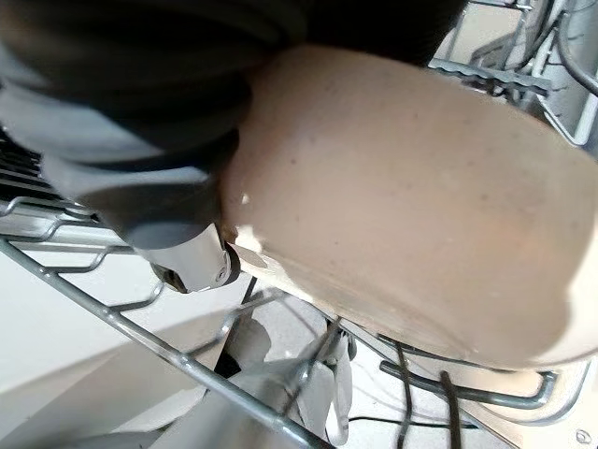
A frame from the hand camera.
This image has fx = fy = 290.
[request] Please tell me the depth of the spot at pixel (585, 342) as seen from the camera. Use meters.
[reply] Approximately 0.081 m.
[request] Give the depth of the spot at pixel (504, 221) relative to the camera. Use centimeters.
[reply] The depth is 7.1 cm.
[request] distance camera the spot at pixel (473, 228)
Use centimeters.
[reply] About 7.6 cm.
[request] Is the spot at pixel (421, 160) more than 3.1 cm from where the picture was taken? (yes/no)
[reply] yes
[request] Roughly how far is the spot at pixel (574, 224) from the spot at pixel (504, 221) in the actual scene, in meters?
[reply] Best guess: 0.013 m.
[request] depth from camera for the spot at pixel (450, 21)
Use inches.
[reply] 3.2 in, roughly.
